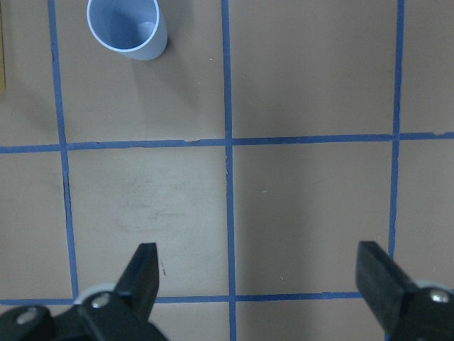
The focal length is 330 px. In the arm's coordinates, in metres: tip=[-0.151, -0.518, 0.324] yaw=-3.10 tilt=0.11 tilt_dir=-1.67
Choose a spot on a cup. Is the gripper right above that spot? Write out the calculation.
Cup: at (128, 27)
Where the gripper would land: (242, 174)
Offset right in the image ≈ -0.152 m
Offset up in the image ≈ 0.201 m
Image right, in the arm's axes = (cos(yaw), sin(yaw)) = (cos(-3.10), sin(-3.10)) = (-0.999, -0.042)
Image up, in the arm's axes = (-sin(yaw), cos(yaw)) = (0.042, -0.999)
Move = offset right × image right + offset up × image up = -0.152 × (-0.999, -0.042) + 0.201 × (0.042, -0.999) = (0.160, -0.194) m
Goal = tip + move = (-0.151, -0.518) + (0.160, -0.194) = (0.009, -0.712) m
Length of the move = √(0.160² + (-0.194)²) = 0.251 m
Lined up (within 0.02 m)? 0.251 ≥ 0.02, so no
